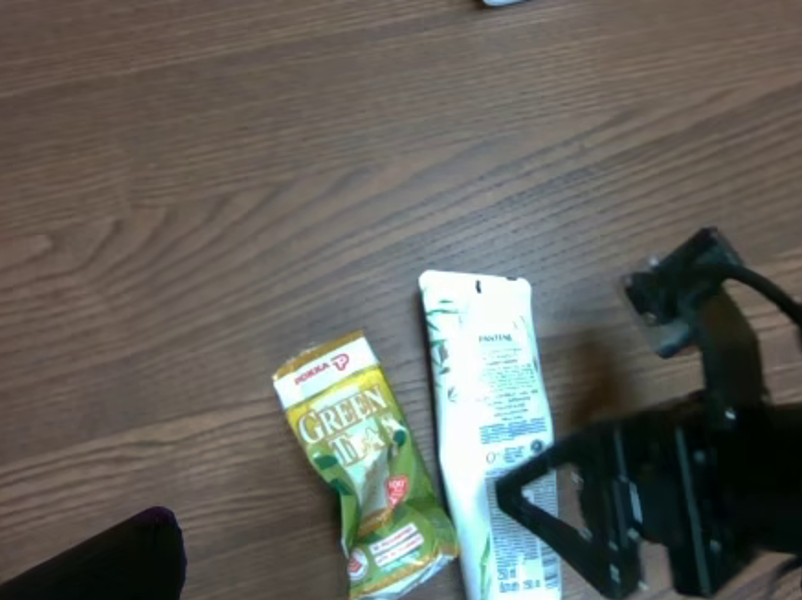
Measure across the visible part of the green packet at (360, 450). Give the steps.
Physical size ≈ 12.7 cm
Edge pixels: (324, 345), (409, 589)
Apparent size = √((409 − 324)² + (589 − 345)²) = 258 px
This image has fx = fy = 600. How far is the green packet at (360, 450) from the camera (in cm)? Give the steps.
Distance from the camera = focal length × physical size / apparent size = 600 × 12.7 / 258 = 29.5 cm
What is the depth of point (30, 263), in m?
0.335
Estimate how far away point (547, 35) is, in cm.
39.6
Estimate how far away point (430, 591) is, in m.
0.337
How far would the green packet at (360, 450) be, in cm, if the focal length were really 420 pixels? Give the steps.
Distance from the camera = focal length × physical size / apparent size = 420 × 12.7 / 258 = 20.7 cm
